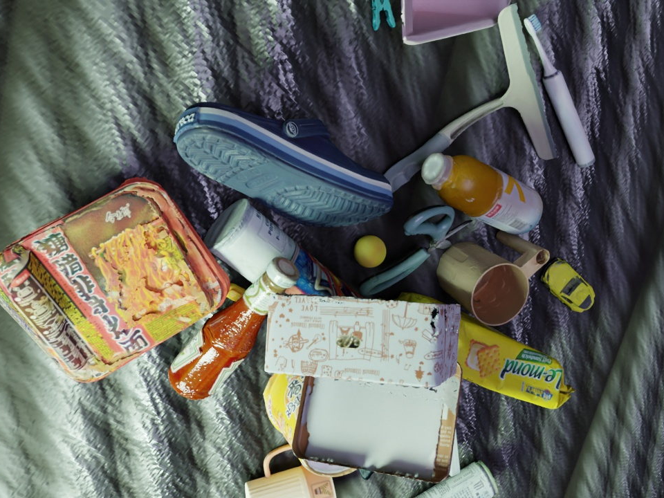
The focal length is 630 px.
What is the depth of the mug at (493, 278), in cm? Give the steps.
Edge pixels: (440, 257), (525, 303)
Physical size ≈ 12.7 cm
Size in pixels = √((525 − 440)² + (303 − 257)²) = 97 px
Distance from the camera = focal length × physical size / size in pixels = 630 × 12.7 / 97 = 82.5 cm
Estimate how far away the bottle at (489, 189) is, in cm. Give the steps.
Edge pixels: (423, 163), (540, 219)
Physical size ≈ 16.1 cm
Size in pixels = √((540 − 423)² + (219 − 163)²) = 130 px
Distance from the camera = focal length × physical size / size in pixels = 630 × 16.1 / 130 = 78.0 cm
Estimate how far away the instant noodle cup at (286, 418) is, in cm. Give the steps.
Edge pixels: (273, 373), (333, 477)
Physical size ≈ 15.0 cm
Size in pixels = √((333 − 273)² + (477 − 373)²) = 120 px
Distance from the camera = focal length × physical size / size in pixels = 630 × 15.0 / 120 = 78.8 cm
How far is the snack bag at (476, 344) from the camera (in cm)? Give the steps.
Edge pixels: (398, 299), (572, 388)
Physical size ≈ 25.6 cm
Size in pixels = √((572 − 398)² + (388 − 299)²) = 195 px
Distance from the camera = focal length × physical size / size in pixels = 630 × 25.6 / 195 = 82.7 cm
